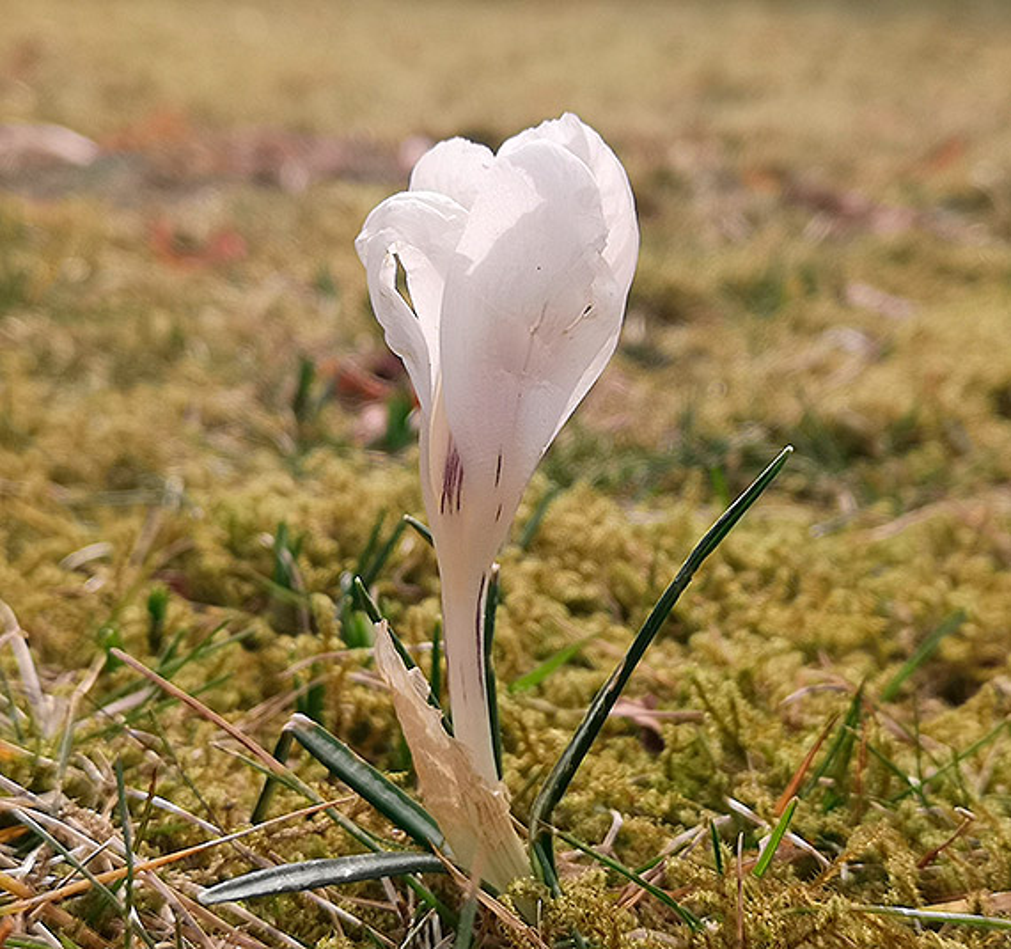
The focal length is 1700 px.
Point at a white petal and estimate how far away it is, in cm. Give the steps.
Location: (522, 329)
Endpoints: (479, 559), (554, 144)
Size in the image = √((554 − 479)² + (559 − 144)²) = 422 px
Physical size ≈ 5.3 cm
Depth = focal length × physical size ÷ size in the image = 1700 × 5.3 ÷ 422 = 21.4 cm
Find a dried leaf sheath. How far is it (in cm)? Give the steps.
Location: (451, 776)
Endpoints: (376, 627), (508, 882)
Size in the image = √((508 − 376)² + (882 − 627)²) = 287 px
Physical size ≈ 3.9 cm
Depth = focal length × physical size ÷ size in the image = 1700 × 3.9 ÷ 287 = 23.1 cm
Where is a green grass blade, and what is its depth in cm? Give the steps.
Location: (630, 666)
Endpoints: (534, 864), (783, 449)
Size in the image = √((783 − 534)² + (864 − 449)²) = 484 px
Physical size ≈ 6.6 cm
Depth = focal length × physical size ÷ size in the image = 1700 × 6.6 ÷ 484 = 23.2 cm
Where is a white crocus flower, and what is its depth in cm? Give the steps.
Location: (495, 350)
Endpoints: (453, 845), (527, 132)
Size in the image = √((527 − 453)² + (845 − 132)²) = 717 px
Physical size ≈ 9.3 cm
Depth = focal length × physical size ÷ size in the image = 1700 × 9.3 ÷ 717 = 22.1 cm
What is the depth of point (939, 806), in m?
0.272
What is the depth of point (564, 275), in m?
0.213
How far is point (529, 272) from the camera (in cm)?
21.1
